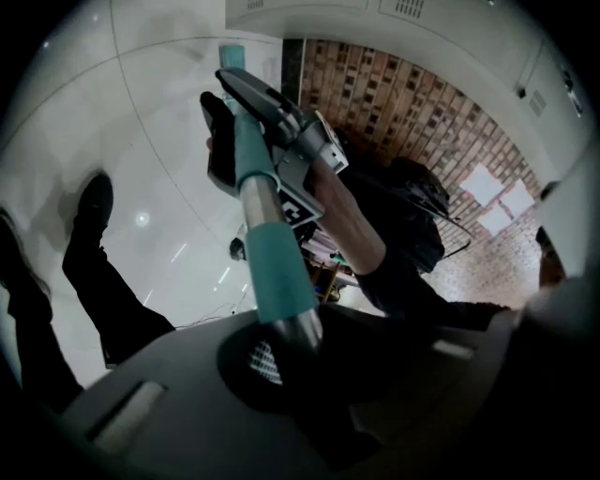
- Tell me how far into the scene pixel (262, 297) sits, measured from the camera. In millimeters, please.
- About 81 mm.
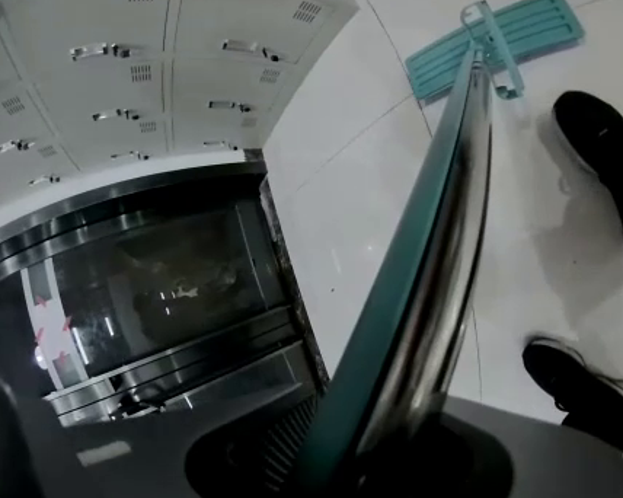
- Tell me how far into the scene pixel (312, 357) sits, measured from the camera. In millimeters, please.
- About 1269 mm.
